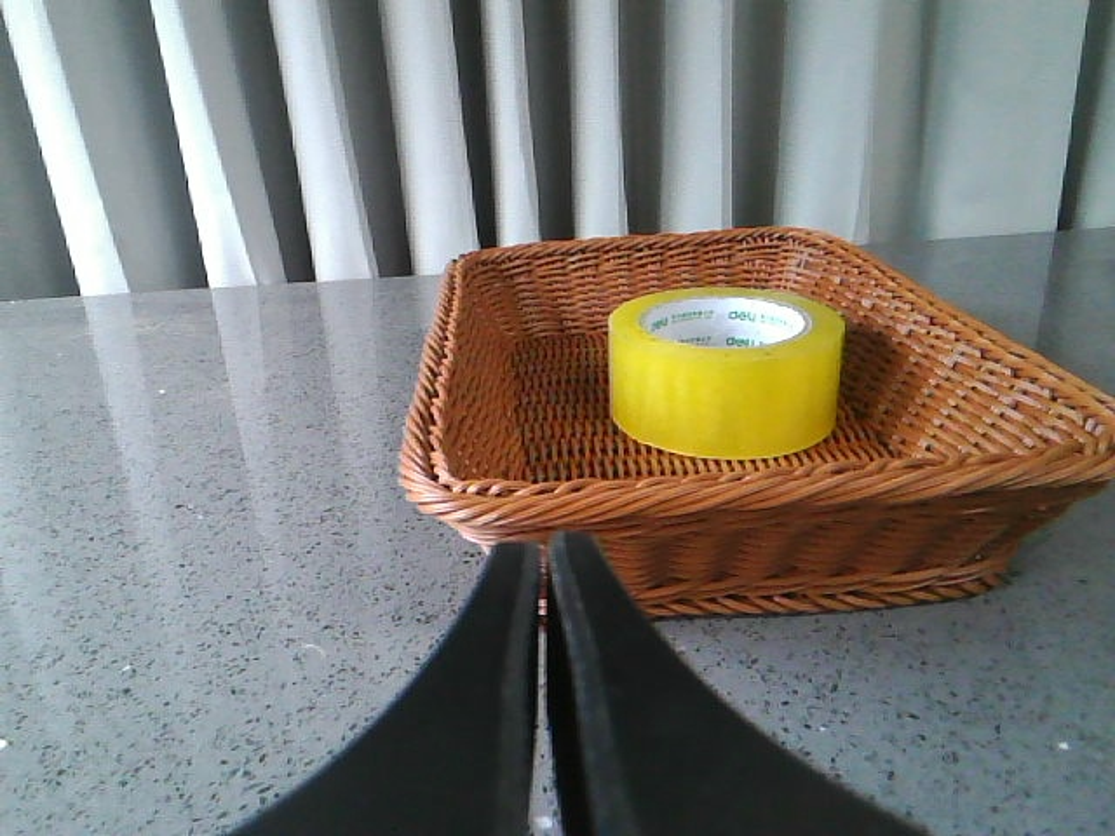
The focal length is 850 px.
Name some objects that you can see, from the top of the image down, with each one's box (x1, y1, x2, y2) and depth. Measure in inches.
1. white curtain: [0, 0, 1115, 298]; 29.1 in
2. brown wicker basket: [401, 228, 1115, 615]; 14.0 in
3. yellow tape roll: [608, 287, 845, 458]; 14.6 in

